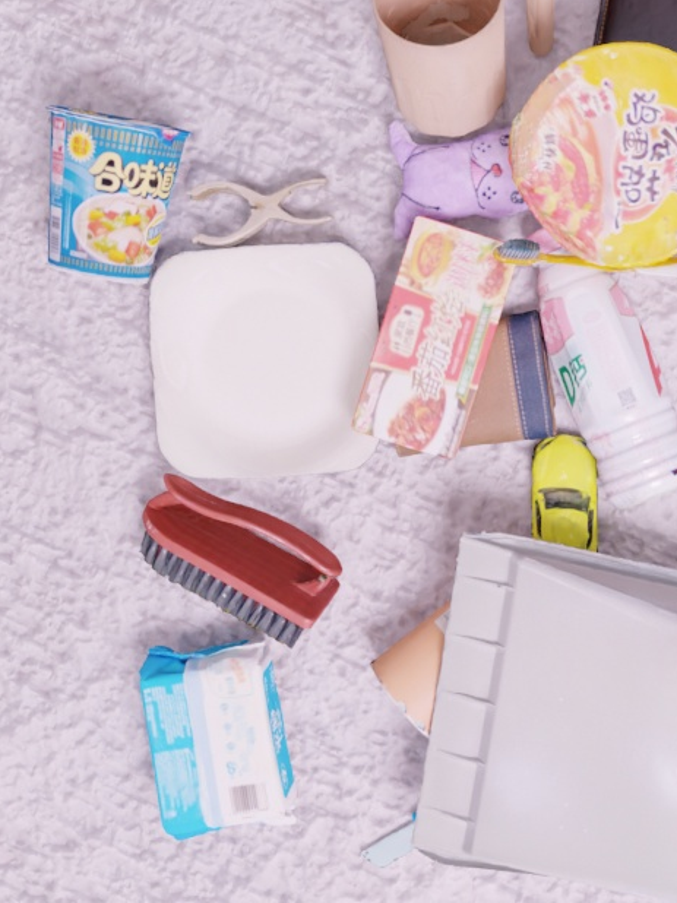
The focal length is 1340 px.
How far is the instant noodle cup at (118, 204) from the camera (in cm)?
92.7
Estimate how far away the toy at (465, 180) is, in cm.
93.0
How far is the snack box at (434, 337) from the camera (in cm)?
91.0
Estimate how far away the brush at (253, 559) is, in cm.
93.7
